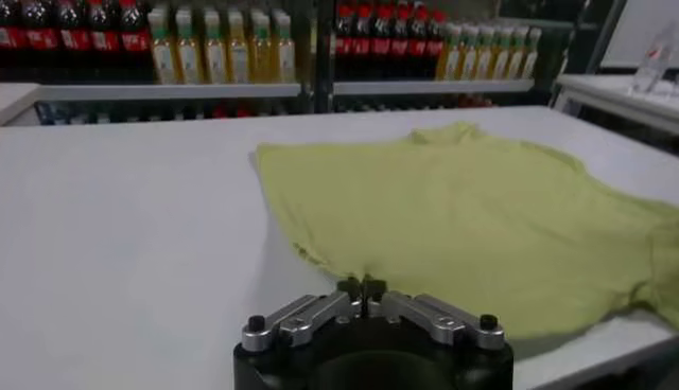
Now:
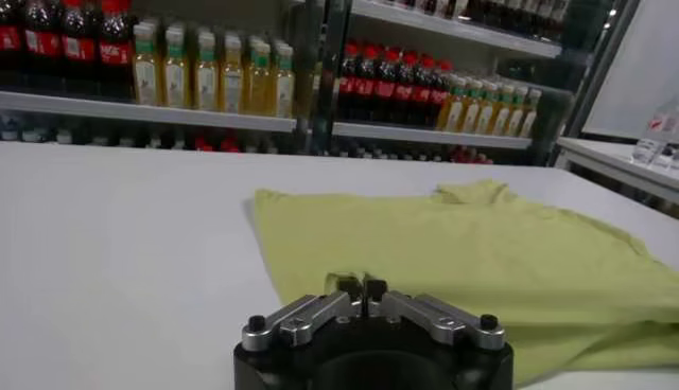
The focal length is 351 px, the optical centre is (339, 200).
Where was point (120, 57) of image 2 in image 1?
[140, 44]
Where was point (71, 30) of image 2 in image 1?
[97, 24]
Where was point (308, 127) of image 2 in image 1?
[310, 90]
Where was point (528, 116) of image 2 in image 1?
[529, 57]
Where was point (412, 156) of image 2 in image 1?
[415, 107]
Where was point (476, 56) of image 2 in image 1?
[477, 0]
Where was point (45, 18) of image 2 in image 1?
[74, 17]
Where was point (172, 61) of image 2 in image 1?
[184, 43]
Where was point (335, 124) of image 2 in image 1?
[336, 84]
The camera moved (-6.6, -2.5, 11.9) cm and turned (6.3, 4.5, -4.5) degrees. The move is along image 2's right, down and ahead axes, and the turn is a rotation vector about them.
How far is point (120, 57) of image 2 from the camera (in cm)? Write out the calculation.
Same point in image 1: (140, 44)
Lens distortion: small
Corrected for the turn = (140, 44) rotated by (-6.3, -4.5, 4.5) degrees = (124, 66)
Disparity in y = 66 − 57 = 9 px, too small to triangulate
Estimated depth ≈ 84.9 cm
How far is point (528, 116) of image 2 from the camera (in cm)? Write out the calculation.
Same point in image 1: (529, 57)
Lens distortion: small
Corrected for the turn = (529, 57) rotated by (-6.3, -4.5, 4.5) degrees = (497, 118)
Disparity in x = 497 − 528 = -31 px
Pixels from centre = 497 − 339 = 158 px
Depth = (focal length × move right − pixels from centre × move ahead) / disparity = (351 × (-6.6) − 158 × 11.9) / (-31) = (-2316.6 − 1880.2) / (-31) = -4196.8 / (-31) = 135.4 cm
